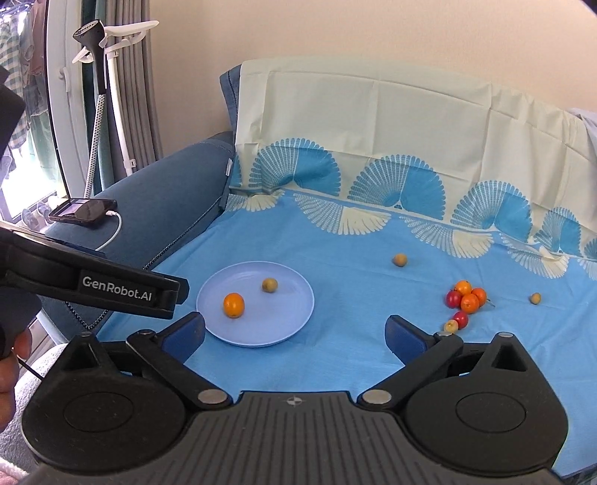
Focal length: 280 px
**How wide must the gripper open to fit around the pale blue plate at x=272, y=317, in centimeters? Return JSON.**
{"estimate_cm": 19.3}

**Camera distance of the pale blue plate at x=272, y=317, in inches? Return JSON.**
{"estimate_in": 17.4}

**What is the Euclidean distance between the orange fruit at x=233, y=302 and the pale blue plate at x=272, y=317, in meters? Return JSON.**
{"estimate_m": 0.067}

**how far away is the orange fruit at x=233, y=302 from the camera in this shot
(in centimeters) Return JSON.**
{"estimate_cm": 42.9}

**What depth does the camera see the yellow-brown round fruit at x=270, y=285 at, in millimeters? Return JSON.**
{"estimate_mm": 480}

